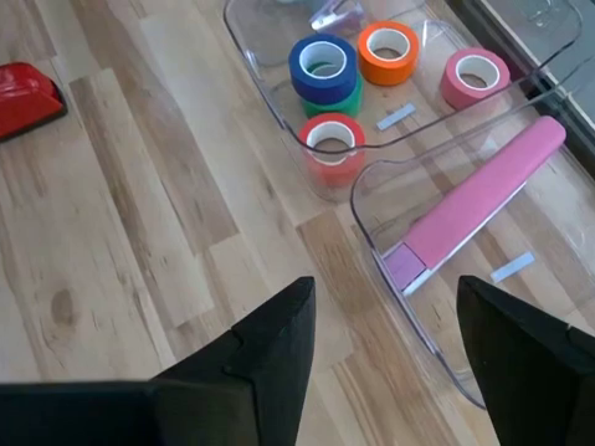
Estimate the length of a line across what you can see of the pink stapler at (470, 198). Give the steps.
Real size ≈ 3.3 cm
Opposite edges: (458, 185), (489, 218)
Size in pixels = √((489 - 458)² + (218 - 185)²) = 45 px
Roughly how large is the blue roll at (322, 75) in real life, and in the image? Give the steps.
Real size ≈ 6.6 cm
Opposite edges: (322, 34), (322, 104)
Size in pixels = 104 - 34 = 70 px
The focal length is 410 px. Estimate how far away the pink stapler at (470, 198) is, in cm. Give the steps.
Depth = focal length × real size / size in pixels = 410 × 3.3 / 45 = 30.1 cm
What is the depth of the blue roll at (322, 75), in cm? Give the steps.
Depth = focal length × real size / size in pixels = 410 × 6.6 / 70 = 38.7 cm
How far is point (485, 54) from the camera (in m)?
0.399
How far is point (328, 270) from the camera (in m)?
0.347
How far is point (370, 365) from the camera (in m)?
0.320
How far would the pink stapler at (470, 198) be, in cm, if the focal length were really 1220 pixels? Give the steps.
Depth = focal length × real size / size in pixels = 1220 × 3.3 / 45 = 89.5 cm
